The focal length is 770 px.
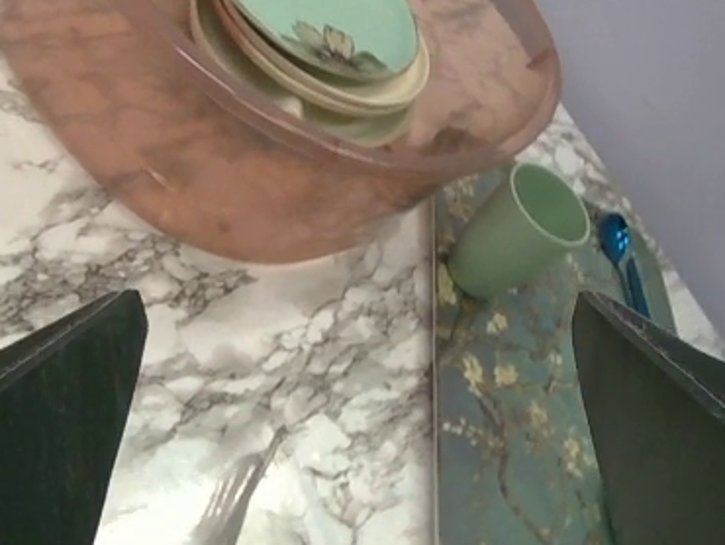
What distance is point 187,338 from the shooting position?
18.84 inches

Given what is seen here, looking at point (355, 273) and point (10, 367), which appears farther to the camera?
point (355, 273)

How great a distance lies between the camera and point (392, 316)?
586 millimetres

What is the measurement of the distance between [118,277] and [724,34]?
0.722m

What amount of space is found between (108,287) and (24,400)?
375 millimetres

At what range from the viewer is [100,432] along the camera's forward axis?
0.431ft

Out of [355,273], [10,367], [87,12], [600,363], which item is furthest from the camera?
[355,273]

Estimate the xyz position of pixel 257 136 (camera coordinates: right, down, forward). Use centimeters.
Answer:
(-5.5, -7.1, 39.9)

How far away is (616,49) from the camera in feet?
3.052

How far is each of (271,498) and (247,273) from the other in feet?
0.502

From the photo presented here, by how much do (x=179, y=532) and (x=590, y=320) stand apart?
33.6 centimetres

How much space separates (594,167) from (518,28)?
12.50 inches

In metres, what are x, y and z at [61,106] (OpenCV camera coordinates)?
(-0.182, -0.100, 0.463)

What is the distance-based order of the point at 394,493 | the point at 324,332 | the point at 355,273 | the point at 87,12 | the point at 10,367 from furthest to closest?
the point at 355,273, the point at 324,332, the point at 394,493, the point at 87,12, the point at 10,367

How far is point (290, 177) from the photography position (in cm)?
42.9

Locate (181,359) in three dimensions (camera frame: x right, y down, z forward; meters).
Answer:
(-0.108, 0.051, 0.468)

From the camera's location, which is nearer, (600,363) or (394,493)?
(600,363)

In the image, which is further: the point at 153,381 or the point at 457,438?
the point at 457,438

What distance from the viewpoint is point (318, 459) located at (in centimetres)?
48.6

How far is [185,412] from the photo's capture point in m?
0.453

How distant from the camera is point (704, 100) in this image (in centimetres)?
86.4

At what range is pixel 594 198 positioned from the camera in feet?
2.840

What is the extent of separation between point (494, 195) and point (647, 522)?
0.490 metres
